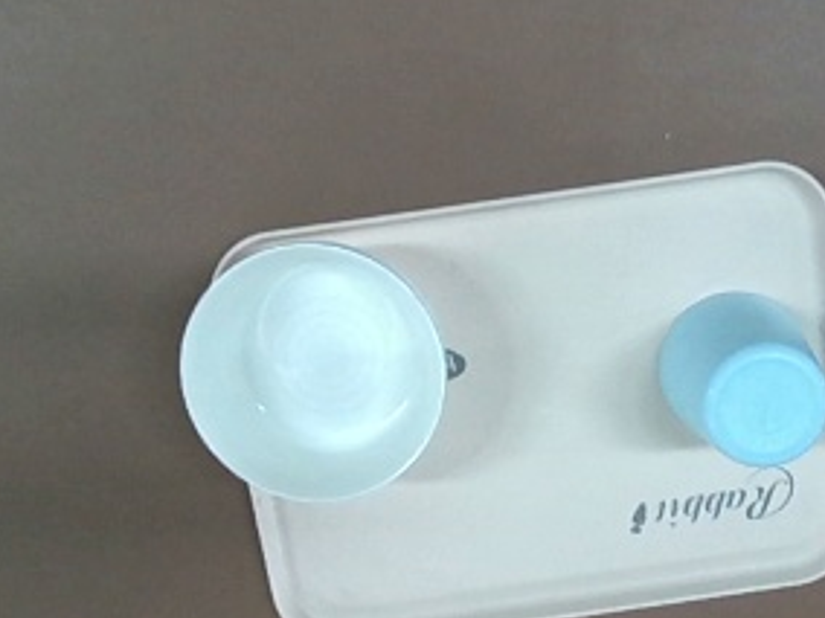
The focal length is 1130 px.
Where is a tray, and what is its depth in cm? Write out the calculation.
Position in the image: (559, 500)
Endpoints: (521, 199), (580, 615)
Size in pixels = √((580 - 521)² + (615 - 199)²) = 420 px
Real size ≈ 22.1 cm
Depth = focal length · real size / size in pixels = 1130 · 22.1 / 420 = 59.5 cm
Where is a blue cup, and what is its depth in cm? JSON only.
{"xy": [739, 369], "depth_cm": 48.6}
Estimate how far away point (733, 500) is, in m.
0.590
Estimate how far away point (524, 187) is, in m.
0.550
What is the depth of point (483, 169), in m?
0.548
